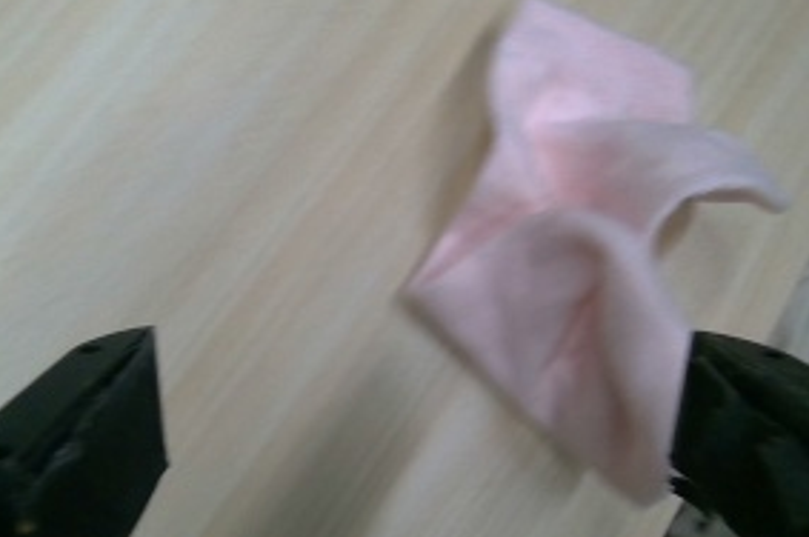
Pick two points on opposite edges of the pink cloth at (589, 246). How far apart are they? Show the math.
Actual span ≈ 10.5 cm
Endpoints: (523, 407), (666, 61)
Span in pixels = sqrt((666 - 523)^2 + (407 - 61)^2) = 374 px
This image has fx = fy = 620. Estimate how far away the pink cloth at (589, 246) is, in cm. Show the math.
Distance from the camera = focal length * actual span / span in pixels = 620 * 10.5 / 374 = 17.4 cm
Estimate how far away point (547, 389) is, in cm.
16.9
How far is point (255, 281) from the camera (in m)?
0.164
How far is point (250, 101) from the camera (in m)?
0.170
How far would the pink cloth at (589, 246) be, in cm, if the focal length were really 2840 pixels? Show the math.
Distance from the camera = focal length * actual span / span in pixels = 2840 * 10.5 / 374 = 79.7 cm
